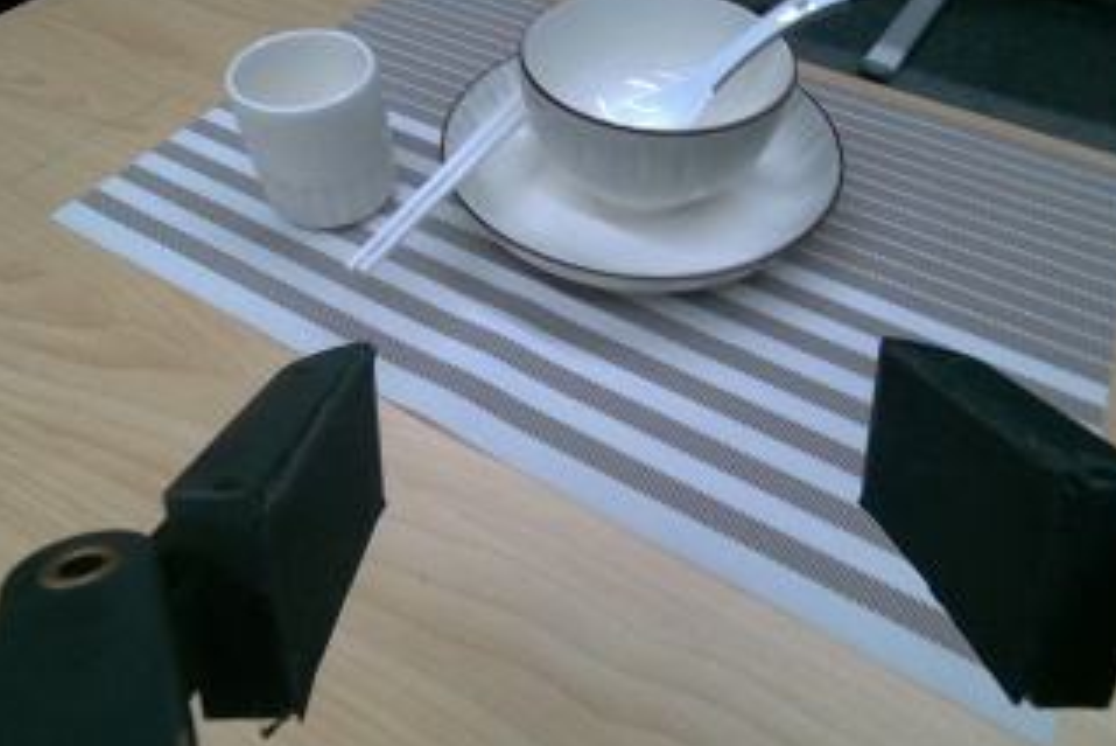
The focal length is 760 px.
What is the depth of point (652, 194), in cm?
31.7
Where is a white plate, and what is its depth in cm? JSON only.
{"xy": [683, 250], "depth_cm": 34.0}
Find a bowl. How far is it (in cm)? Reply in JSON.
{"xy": [620, 36], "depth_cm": 35.3}
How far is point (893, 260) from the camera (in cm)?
34.6
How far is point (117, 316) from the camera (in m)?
0.323
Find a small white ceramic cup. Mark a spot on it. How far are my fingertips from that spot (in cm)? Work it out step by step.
Where the fingertips would meet: pixel (622, 380), depth: about 11.2 cm
Small white ceramic cup: pixel (302, 82), depth: about 34.7 cm
Forward = object depth - fingertip depth = 34.7 - 11.2 = 23.5 cm
Right of the fingertips: about -12.7 cm
Down from the fingertips: about -12.2 cm
Distance = sqrt(forward^2 + right^2 + down^2) = sqrt(23.5^2 + (-12.7)^2 + (-12.2)^2) = 29.4 cm
